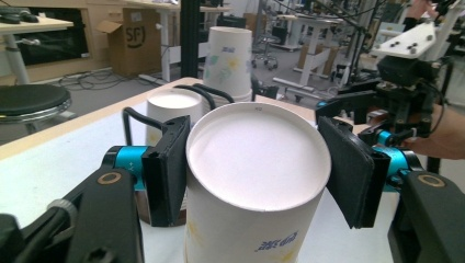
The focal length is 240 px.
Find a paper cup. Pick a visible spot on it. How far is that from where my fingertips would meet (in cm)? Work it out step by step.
Where the fingertips would meet: pixel (252, 147), depth ≈ 11.4 cm
Paper cup: pixel (228, 68), depth ≈ 29.6 cm
Forward = object depth - fingertip depth = 29.6 - 11.4 = 18.2 cm
Right of the fingertips ≈ -1.4 cm
Down from the fingertips ≈ -8.6 cm
Distance = sqrt(forward^2 + right^2 + down^2) = sqrt(18.2^2 + (-1.4)^2 + (-8.6)^2) = 20.2 cm
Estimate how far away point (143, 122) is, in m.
0.211
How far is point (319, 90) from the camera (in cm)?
264.8
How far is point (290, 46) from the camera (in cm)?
403.0
